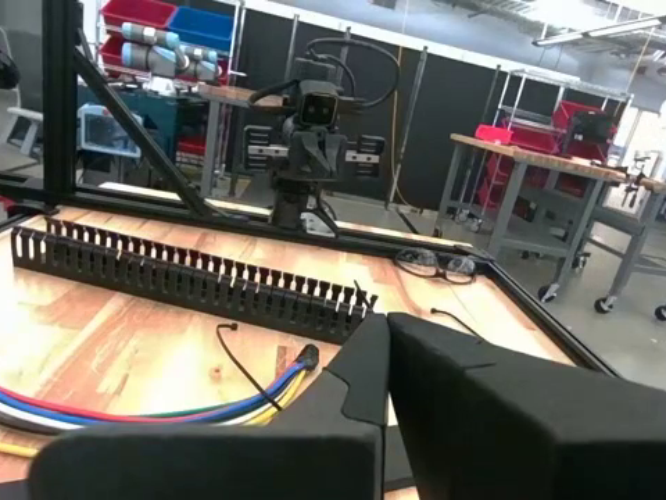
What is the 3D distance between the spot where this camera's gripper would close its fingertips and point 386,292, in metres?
0.532

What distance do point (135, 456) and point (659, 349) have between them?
3.533m

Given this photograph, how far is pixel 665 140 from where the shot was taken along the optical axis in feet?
9.552

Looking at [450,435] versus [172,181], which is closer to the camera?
[450,435]

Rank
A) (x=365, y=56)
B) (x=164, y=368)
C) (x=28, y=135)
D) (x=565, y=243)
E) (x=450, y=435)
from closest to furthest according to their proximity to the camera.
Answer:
1. (x=450, y=435)
2. (x=164, y=368)
3. (x=28, y=135)
4. (x=565, y=243)
5. (x=365, y=56)

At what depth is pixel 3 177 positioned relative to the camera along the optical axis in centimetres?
73.4

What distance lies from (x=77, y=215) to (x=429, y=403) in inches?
28.85

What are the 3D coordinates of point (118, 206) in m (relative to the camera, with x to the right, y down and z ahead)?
(-0.344, -0.070, 0.725)

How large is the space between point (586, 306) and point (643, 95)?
10.369 ft

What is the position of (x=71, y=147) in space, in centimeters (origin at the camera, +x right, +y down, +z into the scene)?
(-40.2, -15.6, 69.4)

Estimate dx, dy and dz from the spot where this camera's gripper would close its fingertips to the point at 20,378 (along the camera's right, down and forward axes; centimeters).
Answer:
(-24.9, 7.8, 23.2)

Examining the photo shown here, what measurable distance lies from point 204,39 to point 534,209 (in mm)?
3166

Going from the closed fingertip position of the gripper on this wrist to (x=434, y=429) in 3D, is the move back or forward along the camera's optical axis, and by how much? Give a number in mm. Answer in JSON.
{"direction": "back", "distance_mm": 39}

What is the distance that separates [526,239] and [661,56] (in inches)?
131.16

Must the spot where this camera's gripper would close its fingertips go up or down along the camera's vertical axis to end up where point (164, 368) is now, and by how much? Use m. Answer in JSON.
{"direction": "down", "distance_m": 0.082}

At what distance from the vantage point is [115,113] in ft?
2.198

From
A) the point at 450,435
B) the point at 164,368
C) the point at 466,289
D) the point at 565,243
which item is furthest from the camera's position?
the point at 565,243

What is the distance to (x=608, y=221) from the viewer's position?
10.764 ft

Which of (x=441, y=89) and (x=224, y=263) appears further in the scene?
(x=441, y=89)

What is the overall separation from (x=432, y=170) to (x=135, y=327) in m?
4.770

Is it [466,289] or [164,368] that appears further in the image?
[466,289]

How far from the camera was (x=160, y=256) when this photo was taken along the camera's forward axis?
0.522 meters

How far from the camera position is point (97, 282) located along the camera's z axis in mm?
498

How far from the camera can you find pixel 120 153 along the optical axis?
2.430 metres

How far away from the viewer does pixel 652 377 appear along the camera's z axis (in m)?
2.425

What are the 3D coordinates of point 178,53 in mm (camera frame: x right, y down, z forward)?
(-873, -1108, 2547)

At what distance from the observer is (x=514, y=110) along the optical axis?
4793 mm
